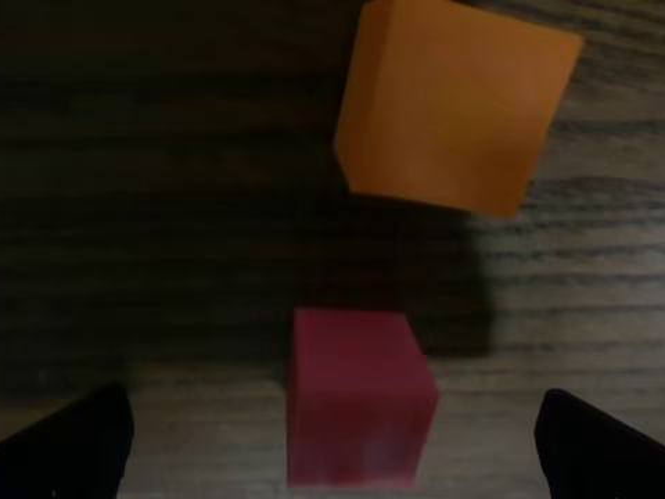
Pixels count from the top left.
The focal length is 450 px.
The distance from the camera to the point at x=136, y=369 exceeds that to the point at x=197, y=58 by 2.5 cm.
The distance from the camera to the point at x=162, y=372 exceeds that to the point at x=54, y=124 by 2.4 cm.
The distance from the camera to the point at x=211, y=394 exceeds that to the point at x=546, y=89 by 4.8 cm.
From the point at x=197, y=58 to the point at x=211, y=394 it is 7.3 cm.
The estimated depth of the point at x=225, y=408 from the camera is 10.8 cm.
